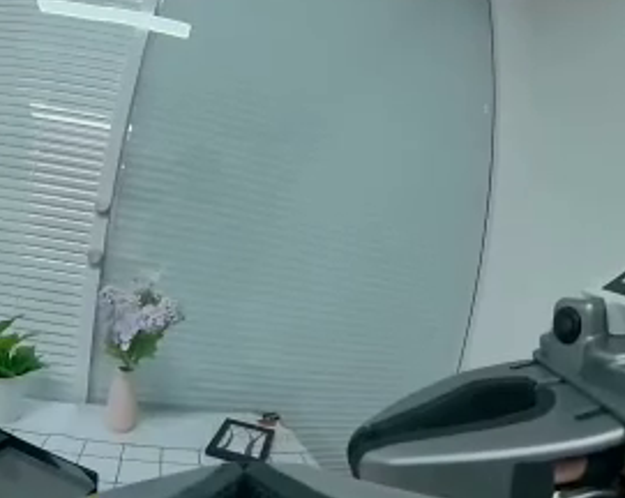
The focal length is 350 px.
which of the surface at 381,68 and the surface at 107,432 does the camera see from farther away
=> the surface at 381,68
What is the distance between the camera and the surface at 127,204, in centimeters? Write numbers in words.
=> sixty-eight centimetres
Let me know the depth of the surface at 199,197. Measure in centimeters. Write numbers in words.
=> seventy-five centimetres
